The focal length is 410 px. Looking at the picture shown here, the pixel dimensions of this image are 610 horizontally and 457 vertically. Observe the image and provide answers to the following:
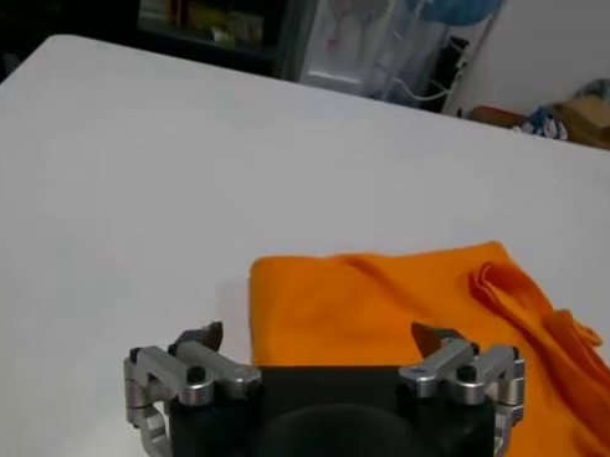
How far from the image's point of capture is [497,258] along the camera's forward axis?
15.43 inches

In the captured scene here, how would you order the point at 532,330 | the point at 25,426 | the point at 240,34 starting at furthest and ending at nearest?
the point at 240,34 → the point at 532,330 → the point at 25,426

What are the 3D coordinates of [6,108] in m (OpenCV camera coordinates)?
(-0.287, -0.115, 0.384)

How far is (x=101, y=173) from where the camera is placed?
1.161 feet

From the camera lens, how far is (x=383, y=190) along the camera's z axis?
18.03 inches

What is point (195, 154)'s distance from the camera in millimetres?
412

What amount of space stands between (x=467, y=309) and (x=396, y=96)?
1.77m

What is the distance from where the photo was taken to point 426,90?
2.10m

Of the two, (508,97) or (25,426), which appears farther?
(508,97)

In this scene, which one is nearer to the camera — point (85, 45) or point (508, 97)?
point (85, 45)

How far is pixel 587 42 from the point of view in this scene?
217.7 cm

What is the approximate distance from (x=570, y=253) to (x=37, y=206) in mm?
532

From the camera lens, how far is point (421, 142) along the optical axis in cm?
58.8

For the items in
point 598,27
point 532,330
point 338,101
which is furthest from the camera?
point 598,27

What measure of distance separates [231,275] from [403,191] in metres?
0.24

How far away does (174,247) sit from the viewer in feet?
1.03

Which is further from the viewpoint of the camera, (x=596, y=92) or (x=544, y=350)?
(x=596, y=92)

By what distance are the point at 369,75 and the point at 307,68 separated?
0.27 m

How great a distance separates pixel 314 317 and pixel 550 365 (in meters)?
0.18

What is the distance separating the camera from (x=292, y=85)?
61.6 cm

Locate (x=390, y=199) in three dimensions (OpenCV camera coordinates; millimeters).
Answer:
(93, -32, 448)

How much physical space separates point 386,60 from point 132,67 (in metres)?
1.77

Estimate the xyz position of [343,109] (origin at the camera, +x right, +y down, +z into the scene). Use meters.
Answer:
(0.056, -0.173, 0.598)
